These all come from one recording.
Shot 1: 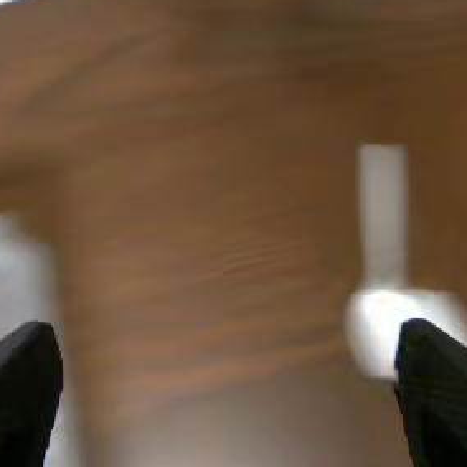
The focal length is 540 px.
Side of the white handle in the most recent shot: right.
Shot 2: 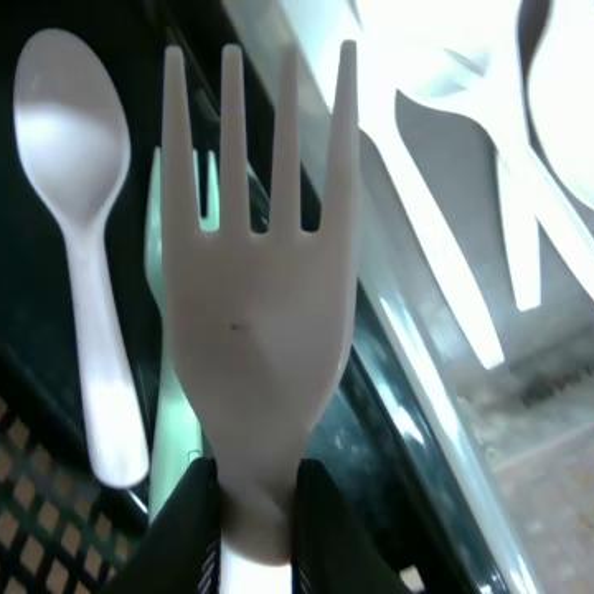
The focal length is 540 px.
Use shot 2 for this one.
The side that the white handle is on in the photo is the left.
